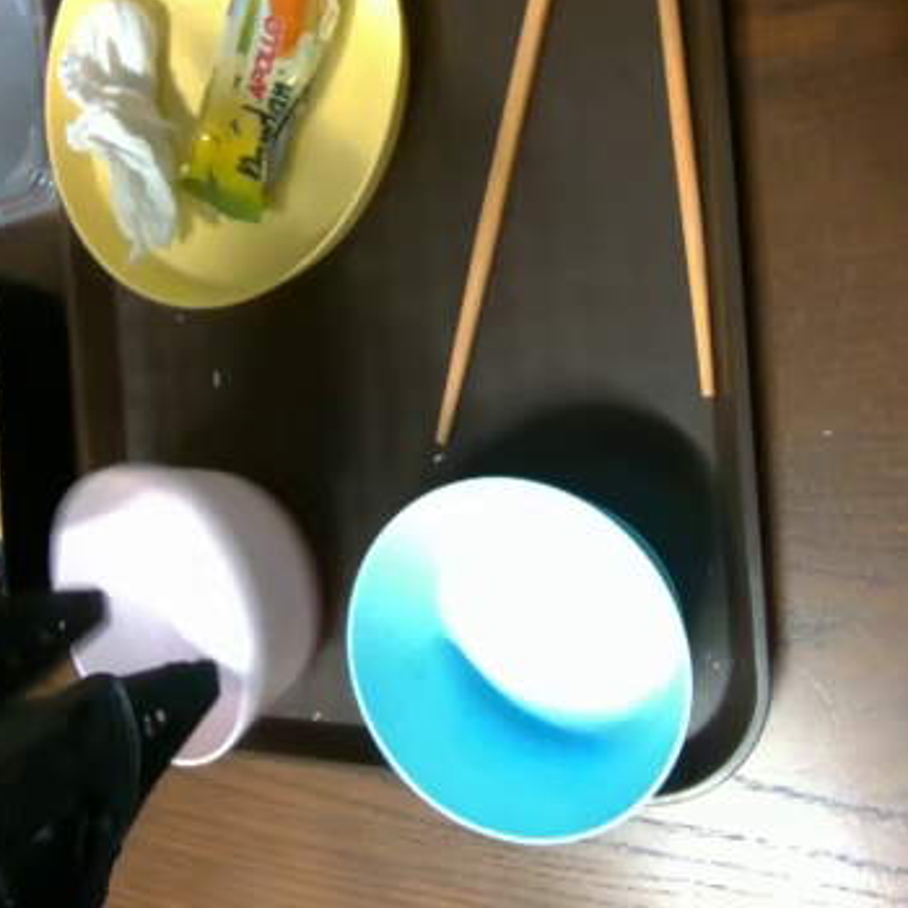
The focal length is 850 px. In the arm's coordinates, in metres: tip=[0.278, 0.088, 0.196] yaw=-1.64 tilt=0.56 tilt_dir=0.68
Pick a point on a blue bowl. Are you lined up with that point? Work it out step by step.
Blue bowl: pixel (514, 634)
Where the gripper would land: (755, 527)
Offset right in the picture ~ -0.086 m
Offset up in the picture ~ -0.044 m
Picture right, in the arm's axes = (cos(yaw), sin(yaw)) = (cos(-1.64), sin(-1.64)) = (-0.069, -0.998)
Picture up, in the arm's axes = (-sin(yaw), cos(yaw)) = (0.998, -0.069)
Move = offset right * picture right + offset up * picture up = -0.086 * (-0.069, -0.998) + (-0.044) * (0.998, -0.069) = (-0.038, 0.089) m
Goal = tip + move = (0.278, 0.088) + (-0.038, 0.089) = (0.240, 0.177) m
Length of the move = sqrt((-0.038)**2 + 0.089**2) = 0.097 m
Lined up (within 0.02 m)? 0.097 >= 0.02, so no
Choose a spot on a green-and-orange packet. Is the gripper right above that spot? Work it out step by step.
Green-and-orange packet: pixel (268, 92)
Where the gripper would land: (755, 527)
Offset right in the picture ~ -0.191 m
Offset up in the picture ~ 0.168 m
Picture right, in the arm's axes = (cos(yaw), sin(yaw)) = (cos(-1.64), sin(-1.64)) = (-0.069, -0.998)
Picture up, in the arm's axes = (-sin(yaw), cos(yaw)) = (0.998, -0.069)
Move = offset right * picture right + offset up * picture up = -0.191 * (-0.069, -0.998) + 0.168 * (0.998, -0.069) = (0.181, 0.179) m
Goal = tip + move = (0.278, 0.088) + (0.181, 0.179) = (0.459, 0.267) m
Length of the move = sqrt(0.181**2 + 0.179**2) = 0.255 m
Lined up (within 0.02 m)? 0.255 >= 0.02, so no
